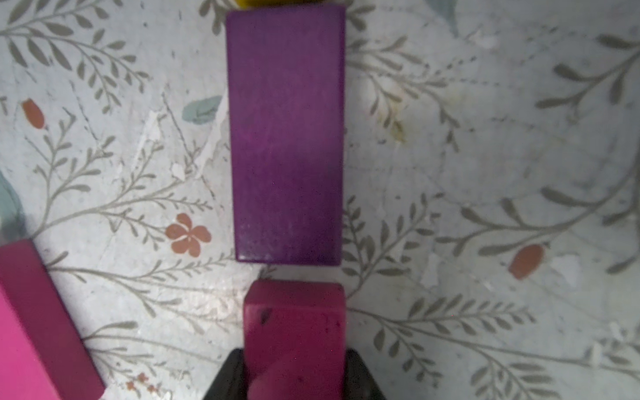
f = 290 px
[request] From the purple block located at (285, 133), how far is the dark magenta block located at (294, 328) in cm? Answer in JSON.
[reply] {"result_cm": 5}
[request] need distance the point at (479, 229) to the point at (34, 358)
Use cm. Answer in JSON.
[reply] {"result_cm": 14}
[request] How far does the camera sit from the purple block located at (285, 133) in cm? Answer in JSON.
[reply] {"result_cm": 7}
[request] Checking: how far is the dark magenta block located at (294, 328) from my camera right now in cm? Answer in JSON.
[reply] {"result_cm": 8}
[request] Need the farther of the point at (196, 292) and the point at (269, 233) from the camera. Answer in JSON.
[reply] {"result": "point at (196, 292)"}
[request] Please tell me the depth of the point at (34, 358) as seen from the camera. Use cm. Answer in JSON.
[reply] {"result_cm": 9}
